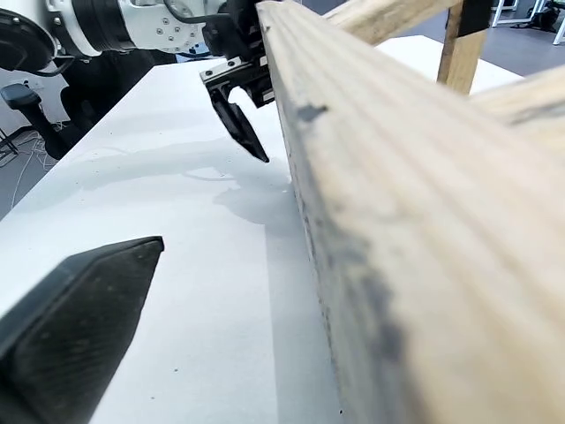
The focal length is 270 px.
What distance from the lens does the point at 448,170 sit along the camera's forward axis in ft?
0.17

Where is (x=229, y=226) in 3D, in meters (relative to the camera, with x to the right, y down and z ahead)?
(-0.044, 0.000, 0.225)

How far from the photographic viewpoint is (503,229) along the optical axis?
4.4cm

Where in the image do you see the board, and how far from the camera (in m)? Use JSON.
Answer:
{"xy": [397, 195], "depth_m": 0.052}

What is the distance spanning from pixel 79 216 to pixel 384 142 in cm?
28.7

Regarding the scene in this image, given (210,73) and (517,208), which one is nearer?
(517,208)

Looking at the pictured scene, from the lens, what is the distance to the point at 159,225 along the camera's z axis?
0.23 m

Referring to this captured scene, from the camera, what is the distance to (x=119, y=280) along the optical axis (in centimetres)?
7.1

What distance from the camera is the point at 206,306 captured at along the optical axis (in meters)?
0.17

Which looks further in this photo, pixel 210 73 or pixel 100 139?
pixel 100 139

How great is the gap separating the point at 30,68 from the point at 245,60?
23.2cm

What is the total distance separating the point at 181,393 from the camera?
13.7 cm

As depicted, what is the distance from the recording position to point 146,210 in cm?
25.1

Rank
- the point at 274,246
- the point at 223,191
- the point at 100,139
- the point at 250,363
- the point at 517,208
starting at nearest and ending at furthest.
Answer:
1. the point at 517,208
2. the point at 250,363
3. the point at 274,246
4. the point at 223,191
5. the point at 100,139

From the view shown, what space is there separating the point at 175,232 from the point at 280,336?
5.04 inches

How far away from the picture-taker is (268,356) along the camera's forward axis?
14.6 centimetres

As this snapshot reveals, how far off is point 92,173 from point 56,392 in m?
0.33

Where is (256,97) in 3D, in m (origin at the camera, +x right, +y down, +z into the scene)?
(-0.023, -0.120, 0.248)
